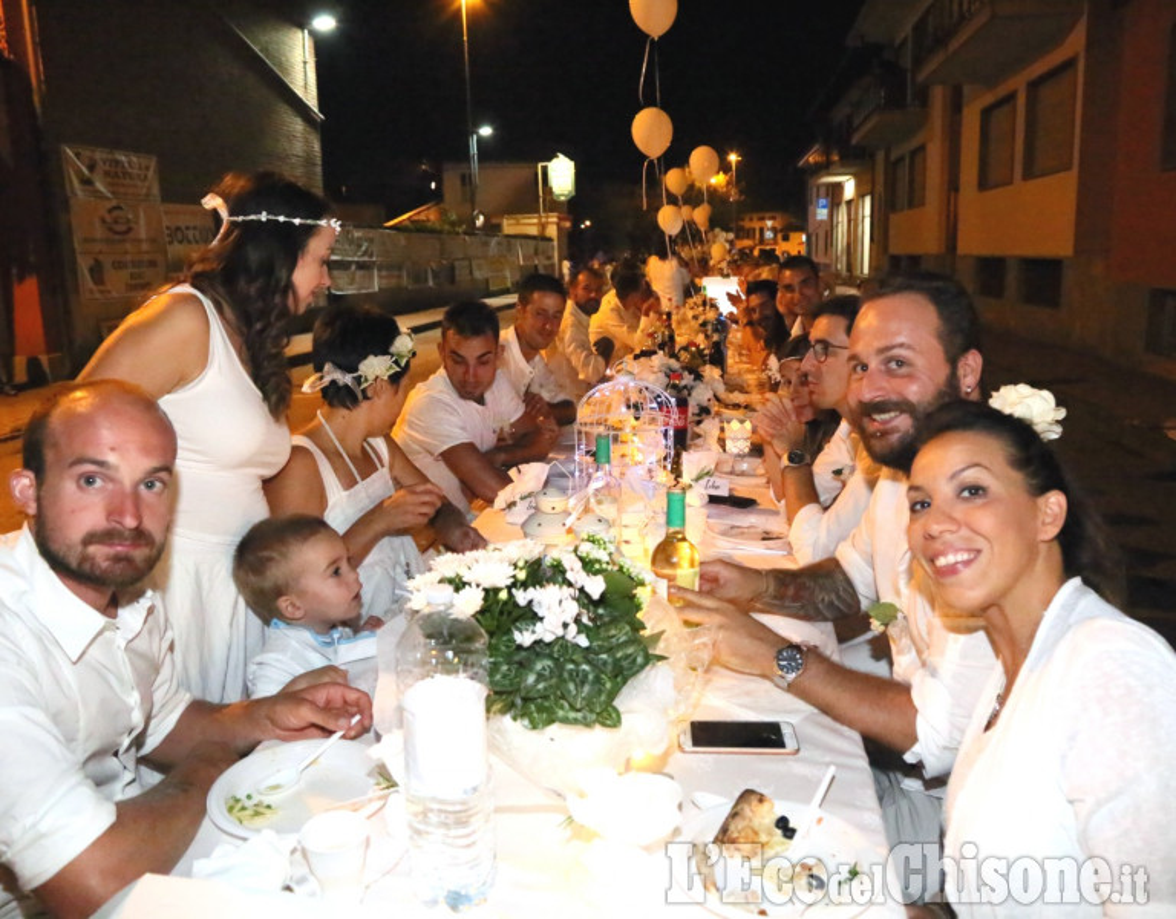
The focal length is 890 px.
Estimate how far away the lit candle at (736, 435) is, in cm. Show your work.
Edges: (737, 418), (737, 456)
Actual size across the line of sight ≈ 19.8 cm
Size in the image = 456 - 418 = 38 px
Distance = focal length × actual size / size in the image = 890 × 19.8 / 38 = 463.7 cm
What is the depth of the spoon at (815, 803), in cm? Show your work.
Edges: (835, 768), (792, 849)
Actual size across the line of sight ≈ 14.9 cm
Size in the image = √((835 - 792)² + (849 - 768)²) = 92 px
Distance = focal length × actual size / size in the image = 890 × 14.9 / 92 = 144.1 cm
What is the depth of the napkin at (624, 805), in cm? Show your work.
Edges: (566, 803), (682, 813)
Actual size across the line of sight ≈ 17.5 cm
Size in the image = √((682 - 566)² + (813 - 803)²) = 116 px
Distance = focal length × actual size / size in the image = 890 × 17.5 / 116 = 134.3 cm
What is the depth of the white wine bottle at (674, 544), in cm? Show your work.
Edges: (675, 486), (675, 585)
Actual size across the line of sight ≈ 25.3 cm
Size in the image = 585 - 486 = 99 px
Distance = focal length × actual size / size in the image = 890 × 25.3 / 99 = 227.4 cm
